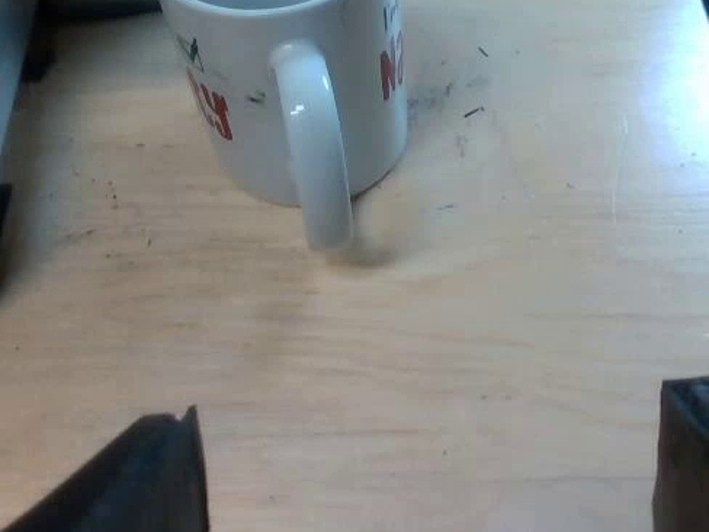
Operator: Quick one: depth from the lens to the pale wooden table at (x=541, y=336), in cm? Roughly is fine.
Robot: Roughly 31 cm
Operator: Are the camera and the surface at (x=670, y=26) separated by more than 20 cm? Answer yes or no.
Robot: Yes
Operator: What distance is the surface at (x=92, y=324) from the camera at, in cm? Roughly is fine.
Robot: Roughly 33 cm
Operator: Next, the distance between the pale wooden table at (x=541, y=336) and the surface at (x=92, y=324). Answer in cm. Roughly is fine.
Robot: Roughly 16 cm
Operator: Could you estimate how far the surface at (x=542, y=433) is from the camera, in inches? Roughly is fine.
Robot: Roughly 11 in
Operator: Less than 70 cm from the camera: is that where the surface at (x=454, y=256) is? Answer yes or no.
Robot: Yes
